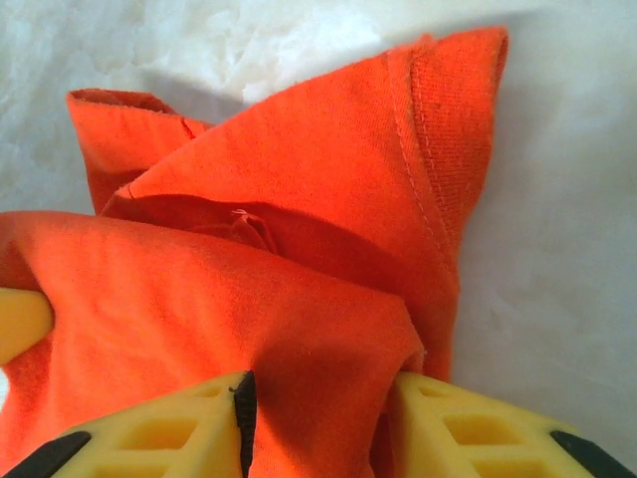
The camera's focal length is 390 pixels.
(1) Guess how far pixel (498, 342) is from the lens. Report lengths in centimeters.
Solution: Around 11.0 centimeters
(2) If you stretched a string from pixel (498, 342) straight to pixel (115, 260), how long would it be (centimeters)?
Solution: Around 11.9 centimeters
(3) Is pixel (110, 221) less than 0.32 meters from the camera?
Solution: Yes
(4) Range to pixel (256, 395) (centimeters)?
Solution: Around 9.5 centimeters
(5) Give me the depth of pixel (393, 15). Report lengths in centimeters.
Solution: Around 13.6 centimeters
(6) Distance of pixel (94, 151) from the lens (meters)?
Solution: Around 0.162 meters
